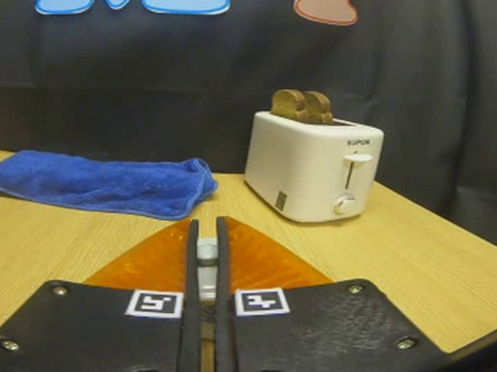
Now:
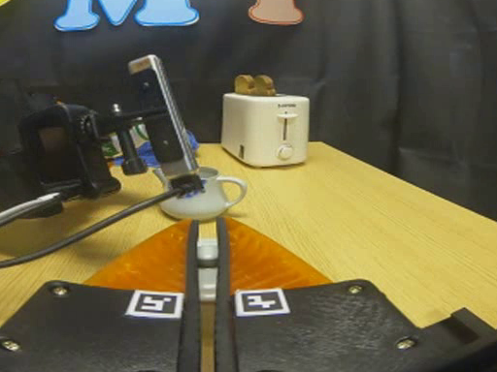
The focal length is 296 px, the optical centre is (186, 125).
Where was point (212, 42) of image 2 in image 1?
[242, 40]
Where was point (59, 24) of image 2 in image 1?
[41, 6]
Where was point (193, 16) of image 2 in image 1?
[222, 4]
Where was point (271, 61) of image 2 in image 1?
[314, 71]
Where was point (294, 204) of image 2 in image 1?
hidden
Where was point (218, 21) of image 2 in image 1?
[253, 14]
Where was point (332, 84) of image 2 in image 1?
[385, 105]
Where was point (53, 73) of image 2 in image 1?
[29, 70]
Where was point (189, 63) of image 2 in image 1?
[210, 67]
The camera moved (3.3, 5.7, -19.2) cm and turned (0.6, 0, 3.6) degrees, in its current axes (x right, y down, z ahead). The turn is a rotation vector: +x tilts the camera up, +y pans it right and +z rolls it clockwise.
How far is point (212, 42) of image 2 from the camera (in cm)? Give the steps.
In image 1: (242, 40)
Lens distortion: too large to triangulate
Depth by eye ≈ 69.9 cm
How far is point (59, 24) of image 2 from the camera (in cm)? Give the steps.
In image 1: (41, 6)
Lens distortion: too large to triangulate
Depth by eye ≈ 65.5 cm
